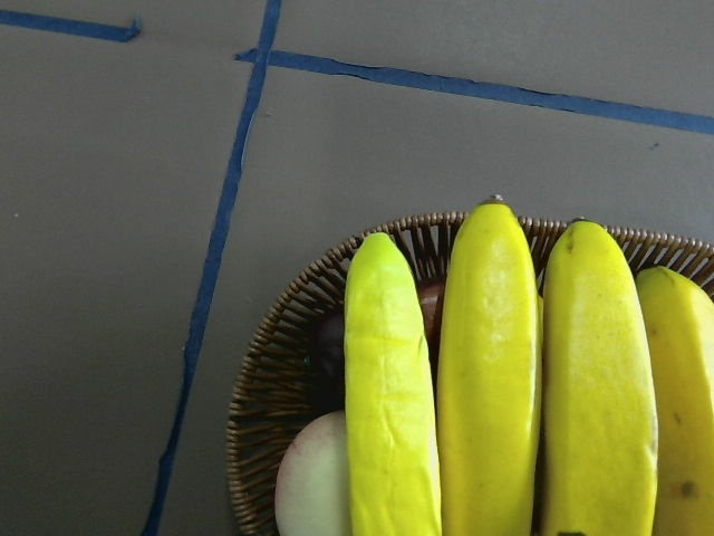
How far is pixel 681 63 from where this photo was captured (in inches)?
11.98

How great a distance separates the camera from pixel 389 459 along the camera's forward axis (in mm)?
187

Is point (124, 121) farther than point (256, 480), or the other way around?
point (124, 121)

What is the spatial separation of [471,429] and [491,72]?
0.722ft

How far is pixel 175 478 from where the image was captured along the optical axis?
309 millimetres

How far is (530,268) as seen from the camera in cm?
21.1

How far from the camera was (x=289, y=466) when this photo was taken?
231mm

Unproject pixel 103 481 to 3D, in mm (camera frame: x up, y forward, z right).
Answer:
(-131, 313, -155)

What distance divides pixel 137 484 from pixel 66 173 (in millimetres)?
201

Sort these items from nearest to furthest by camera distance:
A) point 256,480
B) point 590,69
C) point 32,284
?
1. point 256,480
2. point 590,69
3. point 32,284

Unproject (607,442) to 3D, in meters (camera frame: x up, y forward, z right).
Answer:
(-0.062, 0.182, 0.088)

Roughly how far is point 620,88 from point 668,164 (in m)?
0.05

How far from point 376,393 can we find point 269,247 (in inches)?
5.91

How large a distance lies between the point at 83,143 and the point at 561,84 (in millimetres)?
304

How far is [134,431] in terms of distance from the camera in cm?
31.4

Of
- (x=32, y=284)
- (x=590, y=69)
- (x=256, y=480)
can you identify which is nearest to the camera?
(x=256, y=480)

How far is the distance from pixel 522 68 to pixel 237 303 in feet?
0.74

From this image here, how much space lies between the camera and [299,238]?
31.5 centimetres

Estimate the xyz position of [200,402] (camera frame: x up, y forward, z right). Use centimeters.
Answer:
(-8.2, 31.2, -9.5)

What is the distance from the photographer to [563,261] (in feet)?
0.69

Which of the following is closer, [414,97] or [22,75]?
[414,97]

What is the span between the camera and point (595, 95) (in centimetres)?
30.7
